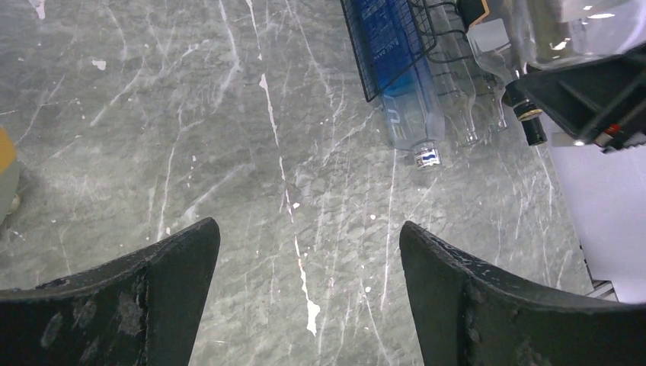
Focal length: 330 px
depth at point (180, 134): 36 cm
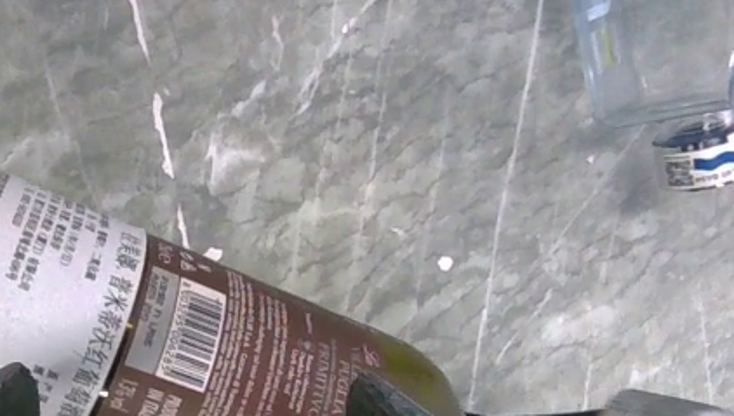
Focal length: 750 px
depth at point (373, 155): 32 cm
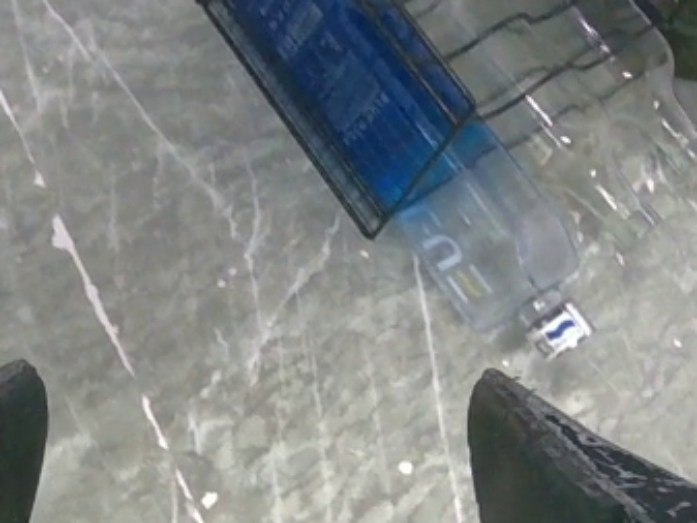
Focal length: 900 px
depth at point (56, 21): 54 cm
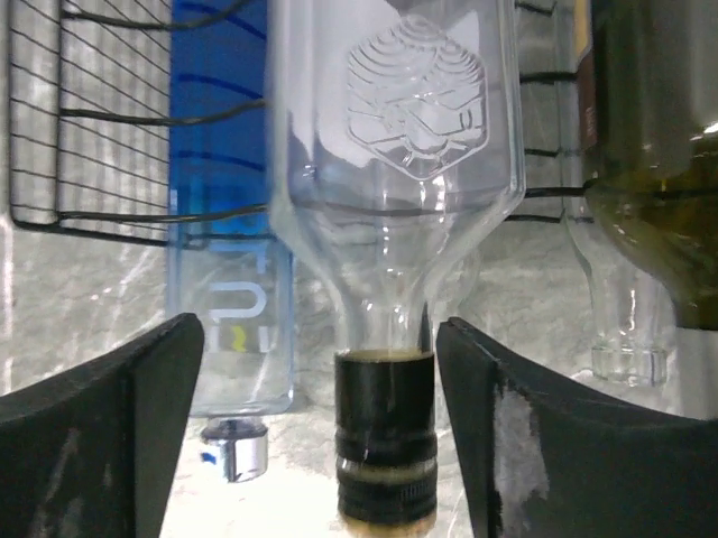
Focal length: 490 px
depth at point (61, 37): 33 cm
